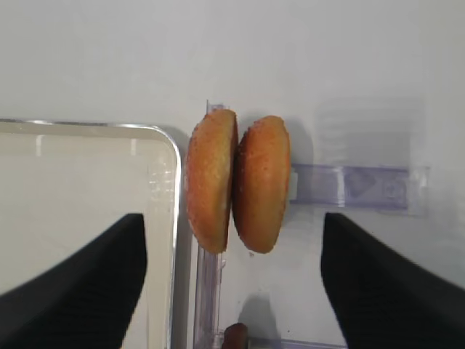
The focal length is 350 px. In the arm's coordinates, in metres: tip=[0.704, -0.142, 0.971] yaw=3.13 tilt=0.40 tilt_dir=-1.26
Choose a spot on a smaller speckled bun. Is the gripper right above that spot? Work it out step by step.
Smaller speckled bun: at (262, 163)
Going straight down, the gripper lands at: (251, 206)
Offset right in the image ~ 0.006 m
Offset up in the image ~ 0.025 m
Image right, in the arm's axes = (cos(yaw), sin(yaw)) = (cos(3.13), sin(3.13)) = (-1.000, 0.012)
Image up, in the arm's axes = (-sin(yaw), cos(yaw)) = (-0.012, -1.000)
Move = offset right * image right + offset up * image up = 0.006 * (-1.000, 0.012) + 0.025 * (-0.012, -1.000) = (-0.006, -0.025) m
Target = tip + move = (0.704, -0.142) + (-0.006, -0.025) = (0.698, -0.167) m
Distance to move = sqrt((-0.006)**2 + (-0.025)**2) = 0.026 m
Lined up (within 0.02 m)? 0.026 >= 0.02, so no
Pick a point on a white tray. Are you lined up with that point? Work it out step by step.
White tray: at (73, 177)
Going straight down, the gripper lands at: (251, 206)
Offset right in the image ~ -0.165 m
Offset up in the image ~ 0.010 m
Image right, in the arm's axes = (cos(yaw), sin(yaw)) = (cos(3.13), sin(3.13)) = (-1.000, 0.012)
Image up, in the arm's axes = (-sin(yaw), cos(yaw)) = (-0.012, -1.000)
Move = offset right * image right + offset up * image up = -0.165 * (-1.000, 0.012) + 0.010 * (-0.012, -1.000) = (0.165, -0.012) m
Target = tip + move = (0.704, -0.142) + (0.165, -0.012) = (0.869, -0.154) m
Distance to move = sqrt(0.165**2 + (-0.012)**2) = 0.165 m
Lined up (within 0.02 m)? 0.165 >= 0.02, so no
